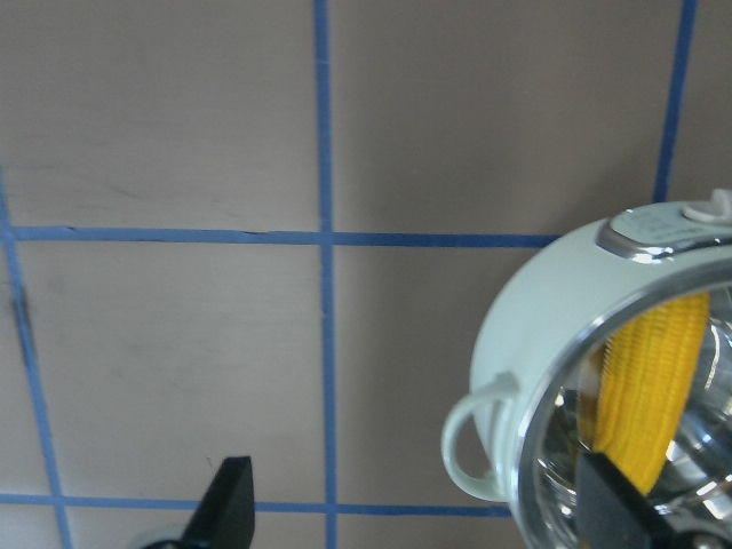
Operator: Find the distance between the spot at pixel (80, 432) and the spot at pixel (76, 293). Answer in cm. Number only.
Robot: 12.4
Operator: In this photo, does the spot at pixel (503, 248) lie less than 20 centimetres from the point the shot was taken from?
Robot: no
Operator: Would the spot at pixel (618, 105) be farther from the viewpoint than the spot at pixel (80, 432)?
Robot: no
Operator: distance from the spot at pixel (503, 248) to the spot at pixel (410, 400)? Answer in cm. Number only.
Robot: 14.4
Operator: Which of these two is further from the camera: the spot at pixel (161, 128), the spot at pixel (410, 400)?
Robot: spot at pixel (410, 400)
